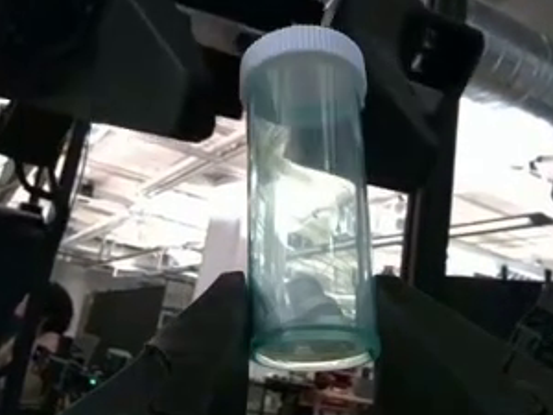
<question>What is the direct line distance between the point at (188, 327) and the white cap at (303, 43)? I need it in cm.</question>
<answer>6.0 cm.</answer>
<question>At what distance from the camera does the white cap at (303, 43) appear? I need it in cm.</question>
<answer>11.3 cm.</answer>
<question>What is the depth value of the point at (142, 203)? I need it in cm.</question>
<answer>513.4 cm.</answer>
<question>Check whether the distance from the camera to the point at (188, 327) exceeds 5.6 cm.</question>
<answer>Yes.</answer>
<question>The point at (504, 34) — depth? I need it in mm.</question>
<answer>2897 mm.</answer>
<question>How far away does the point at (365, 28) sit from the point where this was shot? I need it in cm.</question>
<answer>18.3 cm.</answer>
